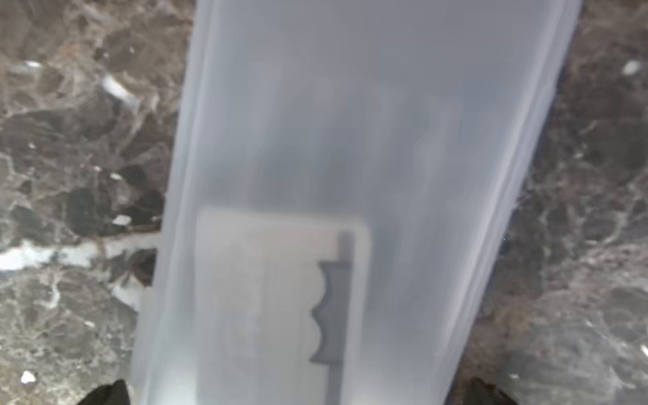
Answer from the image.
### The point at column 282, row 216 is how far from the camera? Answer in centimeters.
The point at column 282, row 216 sits about 9.5 centimeters away.

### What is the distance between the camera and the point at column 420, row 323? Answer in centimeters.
Somewhere near 10.2 centimeters.

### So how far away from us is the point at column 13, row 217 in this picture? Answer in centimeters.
Close to 9.5 centimeters.

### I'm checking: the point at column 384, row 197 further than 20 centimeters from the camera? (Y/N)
N

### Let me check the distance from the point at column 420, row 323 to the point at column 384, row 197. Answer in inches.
Looks like 1.4 inches.

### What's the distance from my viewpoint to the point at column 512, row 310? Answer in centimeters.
Roughly 10.1 centimeters.

